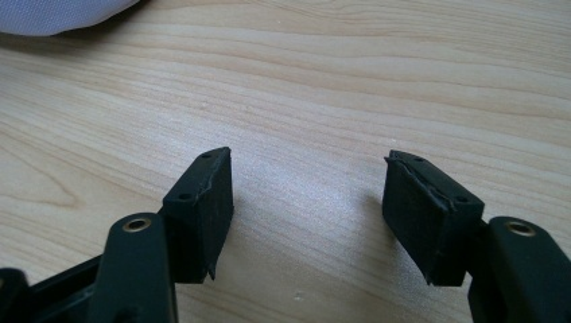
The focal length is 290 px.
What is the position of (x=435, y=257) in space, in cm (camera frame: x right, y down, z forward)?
(3.5, 2.3, 6.8)

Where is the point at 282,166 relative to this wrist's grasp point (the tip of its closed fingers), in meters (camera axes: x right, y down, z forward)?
(-0.010, -0.005, 0.004)

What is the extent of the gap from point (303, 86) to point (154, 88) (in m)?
0.069

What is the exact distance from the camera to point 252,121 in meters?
0.126

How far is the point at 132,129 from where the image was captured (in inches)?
4.84

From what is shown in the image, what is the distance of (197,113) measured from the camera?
128mm

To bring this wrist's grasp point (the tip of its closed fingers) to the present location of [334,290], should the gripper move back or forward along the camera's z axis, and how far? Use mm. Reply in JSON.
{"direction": "back", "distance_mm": 18}

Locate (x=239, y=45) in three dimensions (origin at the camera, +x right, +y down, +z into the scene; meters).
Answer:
(-0.024, -0.060, 0.150)

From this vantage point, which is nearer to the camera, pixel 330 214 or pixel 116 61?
pixel 330 214

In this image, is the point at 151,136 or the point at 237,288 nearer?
the point at 237,288

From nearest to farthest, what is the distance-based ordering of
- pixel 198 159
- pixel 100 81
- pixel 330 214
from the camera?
pixel 198 159, pixel 330 214, pixel 100 81

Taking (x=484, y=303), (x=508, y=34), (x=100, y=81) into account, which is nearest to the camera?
(x=484, y=303)

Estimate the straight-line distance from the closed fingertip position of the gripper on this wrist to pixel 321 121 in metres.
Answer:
0.029

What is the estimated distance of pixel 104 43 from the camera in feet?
0.488

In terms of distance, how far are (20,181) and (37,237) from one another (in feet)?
0.086

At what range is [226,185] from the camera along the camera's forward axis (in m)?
0.087

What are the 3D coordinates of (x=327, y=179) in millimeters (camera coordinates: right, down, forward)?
(17, 7, 113)

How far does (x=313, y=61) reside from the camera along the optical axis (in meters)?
0.145

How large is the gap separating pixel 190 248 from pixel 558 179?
0.457 feet

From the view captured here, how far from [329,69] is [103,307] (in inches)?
5.08

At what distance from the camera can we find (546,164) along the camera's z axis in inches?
4.68

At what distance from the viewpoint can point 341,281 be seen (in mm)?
95

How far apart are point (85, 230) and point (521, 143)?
0.175 metres

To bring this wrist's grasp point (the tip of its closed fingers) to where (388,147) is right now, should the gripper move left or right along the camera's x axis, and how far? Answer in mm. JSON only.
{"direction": "right", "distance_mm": 34}

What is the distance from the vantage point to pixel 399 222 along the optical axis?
84 mm

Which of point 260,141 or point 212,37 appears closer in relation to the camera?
point 260,141
